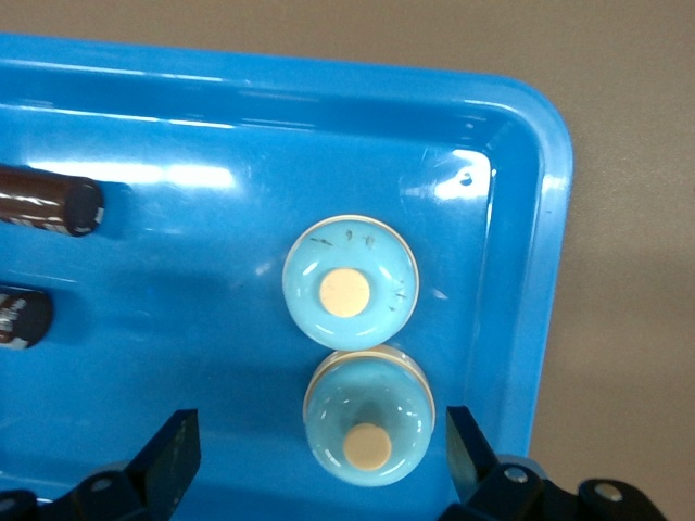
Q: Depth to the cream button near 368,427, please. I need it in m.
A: 0.176 m
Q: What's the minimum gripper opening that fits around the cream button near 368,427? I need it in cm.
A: 2.0 cm
